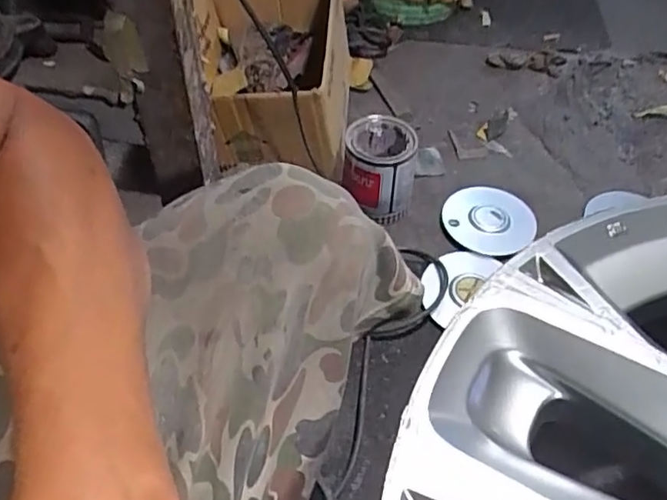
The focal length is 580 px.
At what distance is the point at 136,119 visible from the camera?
0.560m

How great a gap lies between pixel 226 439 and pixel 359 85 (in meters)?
0.889

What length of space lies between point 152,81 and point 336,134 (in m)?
0.400

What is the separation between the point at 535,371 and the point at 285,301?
15.4 centimetres

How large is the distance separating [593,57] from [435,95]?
362 millimetres

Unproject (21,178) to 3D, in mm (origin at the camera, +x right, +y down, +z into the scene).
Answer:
(-151, -35, 291)

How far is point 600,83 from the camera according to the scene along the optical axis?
43.09 inches

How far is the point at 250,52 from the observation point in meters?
1.026

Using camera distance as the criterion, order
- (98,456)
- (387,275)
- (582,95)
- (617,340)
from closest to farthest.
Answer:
1. (98,456)
2. (617,340)
3. (387,275)
4. (582,95)

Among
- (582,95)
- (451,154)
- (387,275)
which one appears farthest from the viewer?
(582,95)

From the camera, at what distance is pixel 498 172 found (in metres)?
0.943

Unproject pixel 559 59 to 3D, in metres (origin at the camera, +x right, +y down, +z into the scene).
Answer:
(0.435, -0.367, 1.102)

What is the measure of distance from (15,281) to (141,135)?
13.17 inches

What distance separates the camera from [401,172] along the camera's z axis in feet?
2.676

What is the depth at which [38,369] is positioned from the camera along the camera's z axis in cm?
23.1

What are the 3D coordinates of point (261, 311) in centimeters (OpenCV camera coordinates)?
(-3.7, 3.2, 30.4)

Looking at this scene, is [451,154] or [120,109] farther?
[451,154]

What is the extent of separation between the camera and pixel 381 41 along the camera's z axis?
3.807 feet

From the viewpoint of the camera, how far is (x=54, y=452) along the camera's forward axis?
0.694ft

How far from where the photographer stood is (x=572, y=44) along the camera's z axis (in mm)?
1270

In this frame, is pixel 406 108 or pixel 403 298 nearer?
pixel 403 298

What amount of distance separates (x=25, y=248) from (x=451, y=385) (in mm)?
222

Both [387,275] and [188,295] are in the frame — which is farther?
[387,275]
